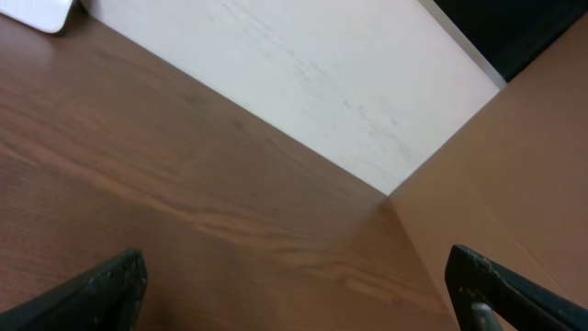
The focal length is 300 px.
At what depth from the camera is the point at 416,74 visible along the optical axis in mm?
608

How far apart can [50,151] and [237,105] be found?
0.361 metres

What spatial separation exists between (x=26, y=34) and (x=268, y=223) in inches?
14.72

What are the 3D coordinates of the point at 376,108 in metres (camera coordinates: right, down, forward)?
(0.182, -0.121, 0.639)

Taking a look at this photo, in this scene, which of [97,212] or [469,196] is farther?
[469,196]

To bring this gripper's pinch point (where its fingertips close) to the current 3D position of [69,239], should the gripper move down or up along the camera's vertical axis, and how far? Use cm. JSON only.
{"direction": "down", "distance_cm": 2.2}

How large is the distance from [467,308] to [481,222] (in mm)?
560

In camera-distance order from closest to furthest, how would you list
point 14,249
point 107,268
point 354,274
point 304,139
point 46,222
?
point 107,268
point 14,249
point 46,222
point 354,274
point 304,139

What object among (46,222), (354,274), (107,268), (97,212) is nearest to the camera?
(107,268)

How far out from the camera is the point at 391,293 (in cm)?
44.4

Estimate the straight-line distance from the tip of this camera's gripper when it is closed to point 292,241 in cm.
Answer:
30.1

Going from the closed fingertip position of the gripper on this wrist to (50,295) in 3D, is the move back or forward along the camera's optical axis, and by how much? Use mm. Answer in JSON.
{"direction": "back", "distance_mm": 29}

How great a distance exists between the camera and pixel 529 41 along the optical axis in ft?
1.975

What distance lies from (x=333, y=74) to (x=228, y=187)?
0.332 m

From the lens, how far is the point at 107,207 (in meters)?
0.260

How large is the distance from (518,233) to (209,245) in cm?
49.8

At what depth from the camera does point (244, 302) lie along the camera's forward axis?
0.278 meters

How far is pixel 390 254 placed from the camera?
21.13 inches

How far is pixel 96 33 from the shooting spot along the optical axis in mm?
456

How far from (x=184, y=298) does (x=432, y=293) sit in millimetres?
458

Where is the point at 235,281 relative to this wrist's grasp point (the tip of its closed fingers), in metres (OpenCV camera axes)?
(-0.054, 0.079, 0.193)

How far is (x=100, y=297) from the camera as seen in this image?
74 mm

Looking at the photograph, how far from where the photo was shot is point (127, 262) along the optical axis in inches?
3.39

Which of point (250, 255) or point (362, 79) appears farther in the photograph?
point (362, 79)

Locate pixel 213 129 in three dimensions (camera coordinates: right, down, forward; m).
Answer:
(-0.122, -0.055, 0.469)

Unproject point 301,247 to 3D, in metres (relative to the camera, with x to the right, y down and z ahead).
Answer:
(0.014, 0.109, 0.390)

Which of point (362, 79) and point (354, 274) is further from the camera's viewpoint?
point (362, 79)
